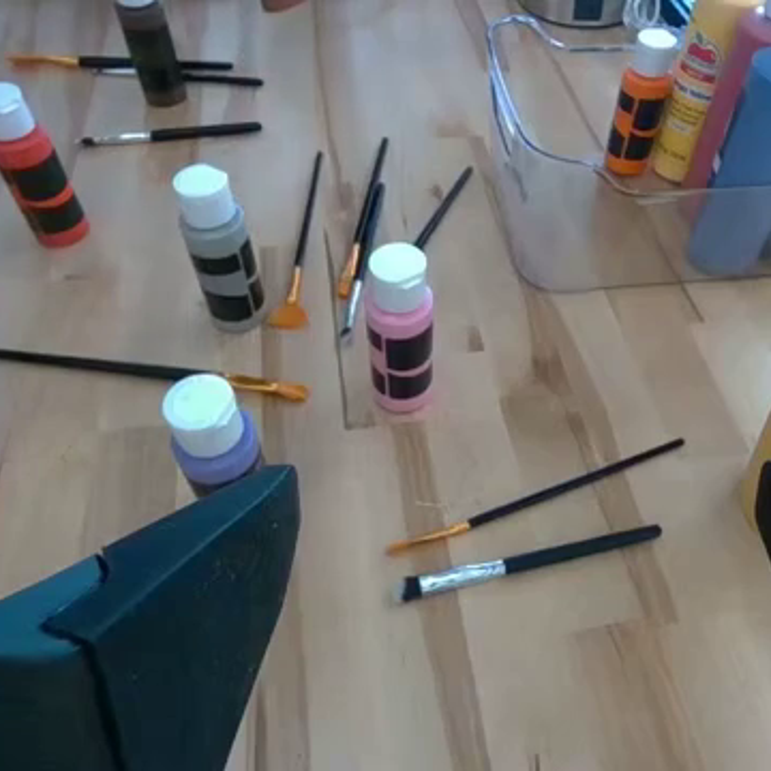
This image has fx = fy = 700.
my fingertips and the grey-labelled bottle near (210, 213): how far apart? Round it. 0.30 m away.
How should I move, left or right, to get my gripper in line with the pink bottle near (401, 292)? Easy: left.
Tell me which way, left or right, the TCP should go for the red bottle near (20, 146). The answer is left.
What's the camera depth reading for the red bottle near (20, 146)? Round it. It's 0.40 m away.
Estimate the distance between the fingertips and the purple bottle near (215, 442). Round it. I'd put it at 0.19 m.
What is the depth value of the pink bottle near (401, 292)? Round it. It's roughly 0.32 m from the lens.
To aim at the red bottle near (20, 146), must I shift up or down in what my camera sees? Shift up.
